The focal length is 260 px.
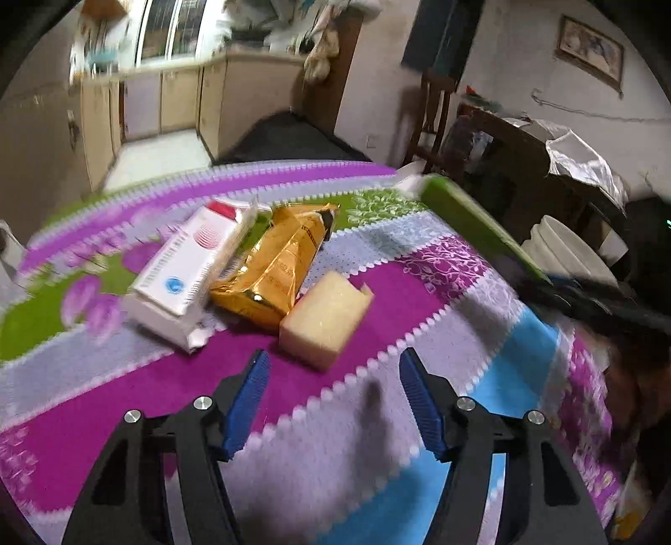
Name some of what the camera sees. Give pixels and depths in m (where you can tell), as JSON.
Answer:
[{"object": "orange foil packet", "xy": [276, 263], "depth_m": 0.147}, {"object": "green carton", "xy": [469, 218], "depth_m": 0.165}, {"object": "tan block", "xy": [325, 318], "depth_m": 0.132}, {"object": "white box", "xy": [184, 268], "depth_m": 0.142}, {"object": "striped tablecloth", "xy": [125, 398]}]

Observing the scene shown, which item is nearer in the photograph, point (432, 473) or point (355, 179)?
point (432, 473)

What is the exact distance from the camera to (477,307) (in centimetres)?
21.1

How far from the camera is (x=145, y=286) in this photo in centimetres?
12.1

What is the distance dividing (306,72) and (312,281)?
1.417 m

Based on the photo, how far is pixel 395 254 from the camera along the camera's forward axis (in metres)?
0.234

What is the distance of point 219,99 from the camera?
104.8 centimetres

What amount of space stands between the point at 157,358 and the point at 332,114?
1439 millimetres

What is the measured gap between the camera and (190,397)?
0.109m

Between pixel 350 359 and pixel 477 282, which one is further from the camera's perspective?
pixel 477 282

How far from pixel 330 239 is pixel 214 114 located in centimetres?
162.6

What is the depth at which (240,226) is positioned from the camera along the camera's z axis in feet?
0.581

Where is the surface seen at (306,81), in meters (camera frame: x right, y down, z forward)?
(-0.157, -1.115, 1.085)

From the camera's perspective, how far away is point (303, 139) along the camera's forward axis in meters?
1.073

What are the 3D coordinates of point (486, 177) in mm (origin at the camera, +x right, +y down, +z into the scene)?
(944, -668, 1306)

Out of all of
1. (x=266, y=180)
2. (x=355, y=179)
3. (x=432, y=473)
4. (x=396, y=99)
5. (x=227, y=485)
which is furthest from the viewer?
(x=396, y=99)

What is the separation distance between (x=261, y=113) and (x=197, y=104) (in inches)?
58.44

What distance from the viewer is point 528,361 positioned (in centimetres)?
17.8
